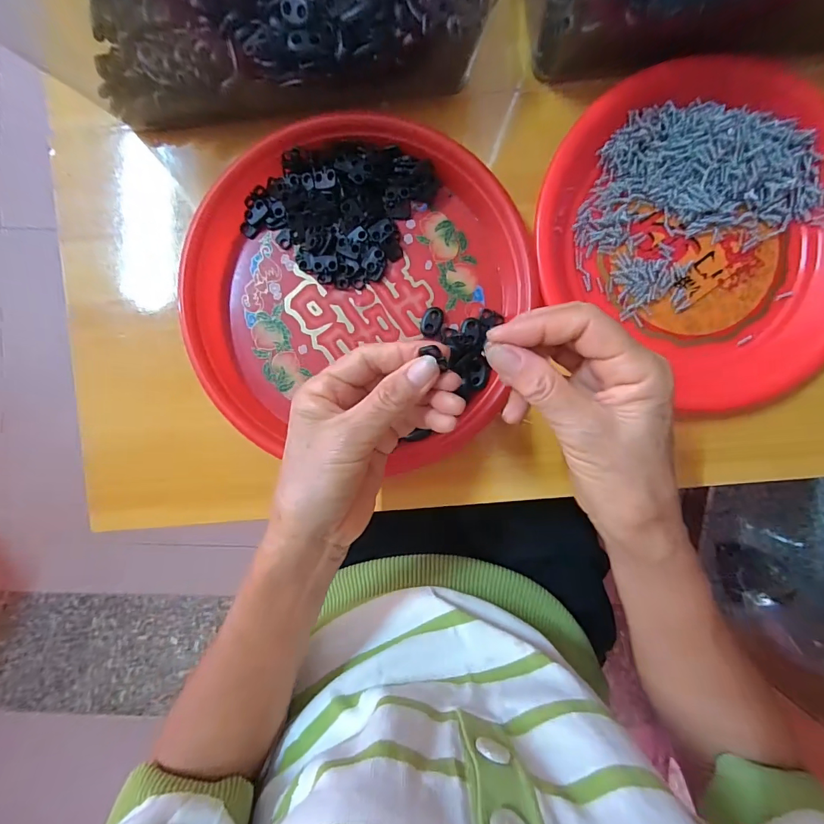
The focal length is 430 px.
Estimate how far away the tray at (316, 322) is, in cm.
30.5
